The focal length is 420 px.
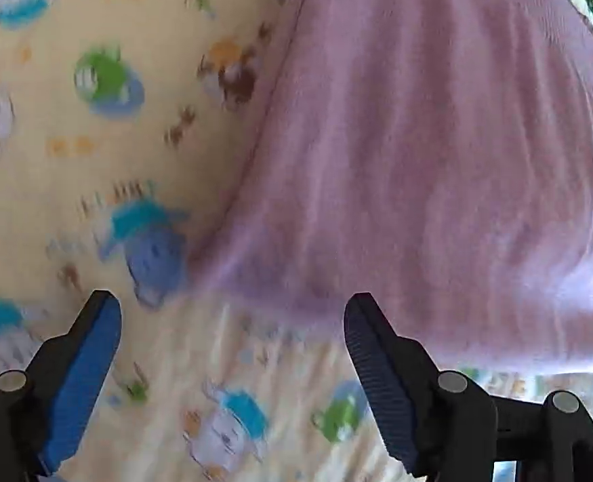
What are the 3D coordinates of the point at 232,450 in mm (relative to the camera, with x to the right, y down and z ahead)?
(-19, 74, 132)

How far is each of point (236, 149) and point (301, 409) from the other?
0.098 m

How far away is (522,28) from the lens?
0.218 meters

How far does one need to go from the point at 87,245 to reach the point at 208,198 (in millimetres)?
44

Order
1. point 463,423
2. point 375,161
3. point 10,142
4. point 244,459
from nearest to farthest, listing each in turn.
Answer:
point 463,423
point 10,142
point 244,459
point 375,161

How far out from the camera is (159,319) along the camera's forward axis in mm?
127

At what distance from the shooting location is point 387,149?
0.530ft

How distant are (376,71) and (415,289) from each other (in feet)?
0.296

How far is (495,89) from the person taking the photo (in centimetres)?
19.9

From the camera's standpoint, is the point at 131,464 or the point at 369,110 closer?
the point at 131,464

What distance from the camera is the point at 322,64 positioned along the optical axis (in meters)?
0.146

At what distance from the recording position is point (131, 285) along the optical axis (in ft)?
0.407

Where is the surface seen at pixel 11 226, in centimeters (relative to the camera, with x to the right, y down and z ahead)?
(-8.6, -0.2, 10.5)

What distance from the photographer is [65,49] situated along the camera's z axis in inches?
4.64

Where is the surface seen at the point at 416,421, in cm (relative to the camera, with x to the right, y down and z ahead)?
(2.5, 3.6, 7.7)

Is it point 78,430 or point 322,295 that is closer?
point 78,430

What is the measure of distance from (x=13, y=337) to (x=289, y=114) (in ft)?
0.383

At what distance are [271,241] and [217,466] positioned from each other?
0.266ft

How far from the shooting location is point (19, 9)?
0.356ft

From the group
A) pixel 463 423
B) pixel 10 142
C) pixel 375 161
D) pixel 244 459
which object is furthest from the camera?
pixel 375 161

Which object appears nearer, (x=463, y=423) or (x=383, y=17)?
(x=463, y=423)

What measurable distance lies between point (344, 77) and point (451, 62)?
71 mm

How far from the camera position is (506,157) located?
19.7 cm
